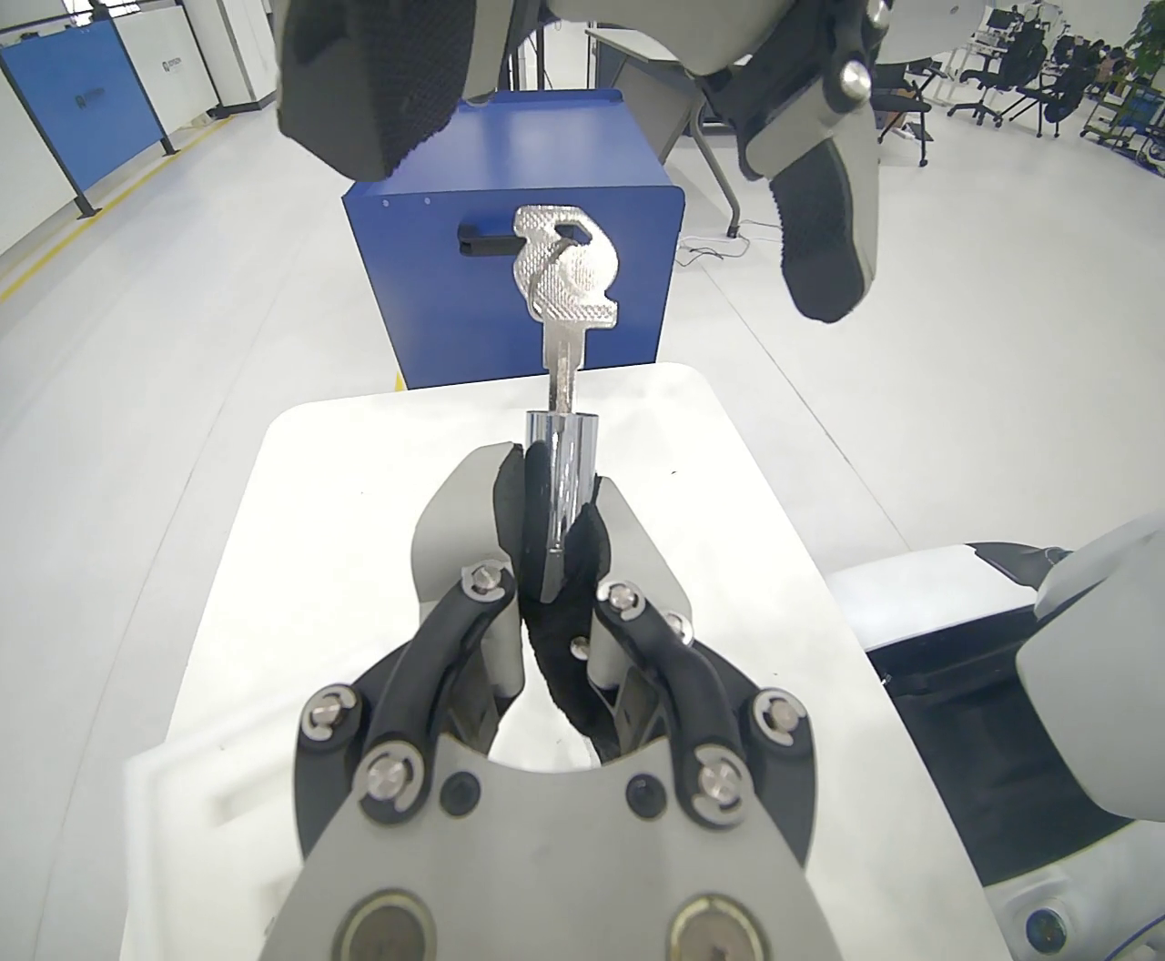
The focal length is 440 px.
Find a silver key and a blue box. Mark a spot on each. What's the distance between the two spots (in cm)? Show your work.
Silver key: at (564, 278), depth ≈ 11.1 cm
Blue box: at (455, 315), depth ≈ 61.1 cm
Gap across the image ≈ 24.0 cm
Depth gap = 61.1 - 11.1 = 50.0 cm
Total distance = √(gap across the image² + depth gap²) = √(24.0² + 50.0²) = 55.5 cm
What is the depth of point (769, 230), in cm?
237.5
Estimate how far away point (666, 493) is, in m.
0.493
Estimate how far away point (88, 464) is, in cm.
135.8
